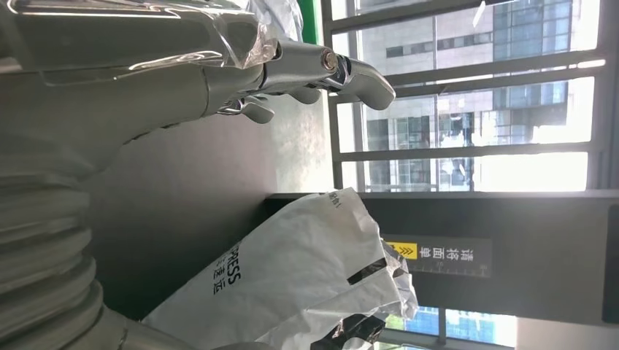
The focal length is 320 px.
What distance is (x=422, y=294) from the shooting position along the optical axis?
37.2 centimetres
